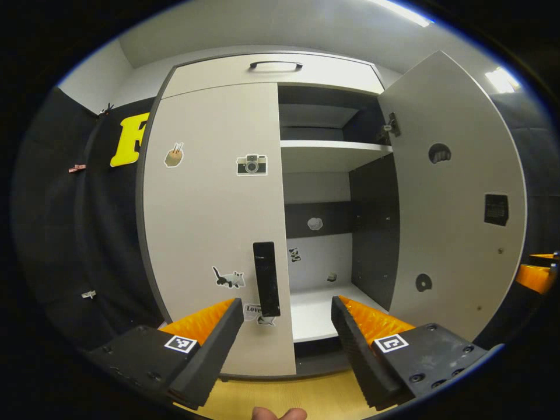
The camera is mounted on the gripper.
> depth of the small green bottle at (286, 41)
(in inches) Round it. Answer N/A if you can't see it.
N/A
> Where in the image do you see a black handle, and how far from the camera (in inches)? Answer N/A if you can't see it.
(266, 279), 10 inches
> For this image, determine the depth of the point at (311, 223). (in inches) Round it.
24 inches
